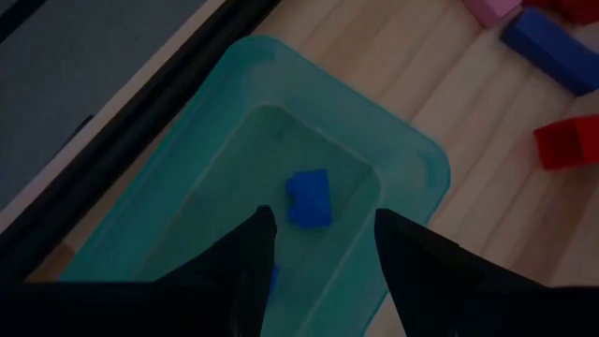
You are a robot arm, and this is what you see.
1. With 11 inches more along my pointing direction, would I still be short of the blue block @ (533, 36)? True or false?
False.
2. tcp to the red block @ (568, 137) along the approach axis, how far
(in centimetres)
10.0
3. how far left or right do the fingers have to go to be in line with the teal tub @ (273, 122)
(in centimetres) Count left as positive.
2.9
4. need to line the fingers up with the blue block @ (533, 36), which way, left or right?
right
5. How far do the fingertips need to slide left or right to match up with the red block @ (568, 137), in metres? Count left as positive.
-0.168
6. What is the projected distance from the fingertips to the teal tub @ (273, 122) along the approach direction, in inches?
4.3
